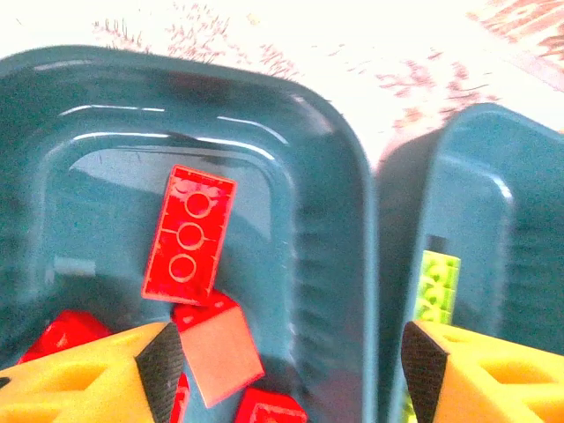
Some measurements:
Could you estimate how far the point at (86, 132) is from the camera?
Estimated at 166 millimeters.
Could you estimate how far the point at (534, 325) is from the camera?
Estimated at 257 millimeters.
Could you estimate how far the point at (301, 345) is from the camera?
Estimated at 210 millimeters.
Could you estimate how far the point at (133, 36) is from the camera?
Estimated at 182 millimeters.
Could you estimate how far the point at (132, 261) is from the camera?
Estimated at 178 millimeters.
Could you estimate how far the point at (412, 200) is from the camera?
Estimated at 185 millimeters.
